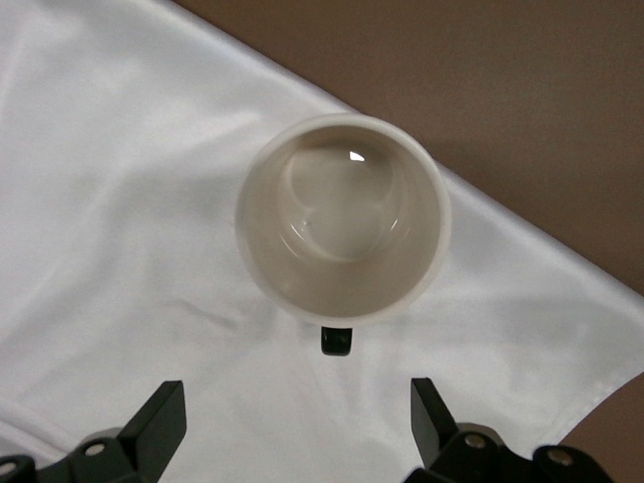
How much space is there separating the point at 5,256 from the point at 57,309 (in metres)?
0.052

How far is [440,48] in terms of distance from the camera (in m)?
0.232

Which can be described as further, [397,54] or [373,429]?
[373,429]

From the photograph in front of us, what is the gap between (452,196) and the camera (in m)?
0.249

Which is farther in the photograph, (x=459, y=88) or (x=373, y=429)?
(x=373, y=429)

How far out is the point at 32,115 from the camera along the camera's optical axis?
0.829 feet

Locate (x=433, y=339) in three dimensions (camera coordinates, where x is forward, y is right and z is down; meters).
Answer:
(0.270, 0.075, 0.067)

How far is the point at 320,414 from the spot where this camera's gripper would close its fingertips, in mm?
141

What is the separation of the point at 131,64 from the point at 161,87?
23 mm

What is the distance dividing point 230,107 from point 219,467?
10.61 inches

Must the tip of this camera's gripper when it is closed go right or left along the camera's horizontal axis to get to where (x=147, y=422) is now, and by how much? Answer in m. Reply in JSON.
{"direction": "left", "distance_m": 0.043}

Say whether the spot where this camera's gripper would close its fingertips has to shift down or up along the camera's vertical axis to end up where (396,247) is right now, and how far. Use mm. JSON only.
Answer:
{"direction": "up", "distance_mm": 57}

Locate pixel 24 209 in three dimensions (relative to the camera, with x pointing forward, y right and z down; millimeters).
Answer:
(267, -208, -23)

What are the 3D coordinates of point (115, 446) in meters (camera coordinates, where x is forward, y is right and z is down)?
(0.105, -0.057, 0.056)

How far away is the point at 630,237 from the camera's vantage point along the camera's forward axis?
9.85 inches

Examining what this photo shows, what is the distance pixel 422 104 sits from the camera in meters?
0.240

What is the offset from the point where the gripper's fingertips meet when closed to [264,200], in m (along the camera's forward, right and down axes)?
(0.083, -0.027, -0.087)

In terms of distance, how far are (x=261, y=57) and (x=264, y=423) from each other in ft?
0.838

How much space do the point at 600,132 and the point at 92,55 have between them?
0.320 m

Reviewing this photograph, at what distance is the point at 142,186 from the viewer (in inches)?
10.19

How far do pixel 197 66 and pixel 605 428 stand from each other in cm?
37.5

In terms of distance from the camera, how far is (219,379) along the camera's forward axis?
28.7 cm

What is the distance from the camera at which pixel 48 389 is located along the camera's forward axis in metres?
0.297

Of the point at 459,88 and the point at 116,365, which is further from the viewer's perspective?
the point at 116,365

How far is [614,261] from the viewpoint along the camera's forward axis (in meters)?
0.254
